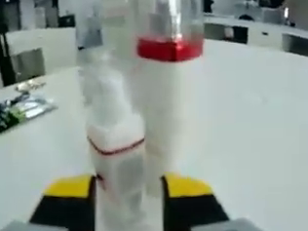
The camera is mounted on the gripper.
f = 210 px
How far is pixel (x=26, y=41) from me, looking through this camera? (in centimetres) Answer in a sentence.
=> Pixel (x=26, y=41) appears at a camera distance of 147.7 cm.
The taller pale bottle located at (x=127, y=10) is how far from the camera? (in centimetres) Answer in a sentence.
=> From where the picture was taken, the taller pale bottle located at (x=127, y=10) is about 13.2 cm away.
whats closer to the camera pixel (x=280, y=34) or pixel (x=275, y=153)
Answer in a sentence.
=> Between pixel (x=280, y=34) and pixel (x=275, y=153), the lens is nearest to pixel (x=275, y=153).
